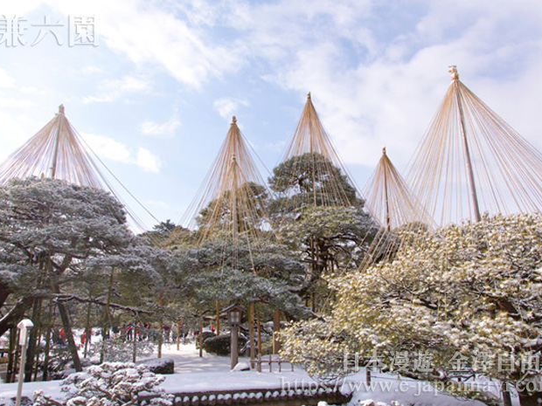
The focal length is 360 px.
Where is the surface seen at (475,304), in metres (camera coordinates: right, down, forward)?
(3.15, 1.56, 5.47)

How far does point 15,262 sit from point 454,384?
9736 millimetres

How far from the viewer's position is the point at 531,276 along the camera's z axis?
16.1ft

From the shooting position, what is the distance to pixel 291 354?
261 inches

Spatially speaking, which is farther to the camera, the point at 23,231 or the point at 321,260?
the point at 321,260

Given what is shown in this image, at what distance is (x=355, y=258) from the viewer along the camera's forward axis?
13.1 meters

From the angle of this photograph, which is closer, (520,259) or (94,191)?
(520,259)

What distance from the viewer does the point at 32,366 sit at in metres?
9.37

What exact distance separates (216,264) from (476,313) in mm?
8524

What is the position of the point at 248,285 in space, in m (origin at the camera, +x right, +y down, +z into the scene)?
(-0.64, 2.40, 10.57)

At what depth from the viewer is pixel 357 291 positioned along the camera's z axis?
19.6 feet

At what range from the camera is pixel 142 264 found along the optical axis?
936 cm

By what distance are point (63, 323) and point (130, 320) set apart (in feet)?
11.7

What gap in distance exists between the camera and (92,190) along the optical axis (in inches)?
407

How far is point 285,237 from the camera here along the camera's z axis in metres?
13.1

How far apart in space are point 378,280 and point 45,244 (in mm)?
7681

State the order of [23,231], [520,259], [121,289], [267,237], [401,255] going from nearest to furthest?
1. [520,259]
2. [401,255]
3. [23,231]
4. [121,289]
5. [267,237]

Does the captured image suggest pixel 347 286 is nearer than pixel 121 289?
Yes

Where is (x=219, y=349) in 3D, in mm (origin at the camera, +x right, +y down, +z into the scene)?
(-1974, 5702, 14074)

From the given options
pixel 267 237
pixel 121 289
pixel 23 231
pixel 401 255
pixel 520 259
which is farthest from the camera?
pixel 267 237

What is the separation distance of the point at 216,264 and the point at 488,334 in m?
9.27

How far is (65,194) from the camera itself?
31.5ft

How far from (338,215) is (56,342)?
939 centimetres
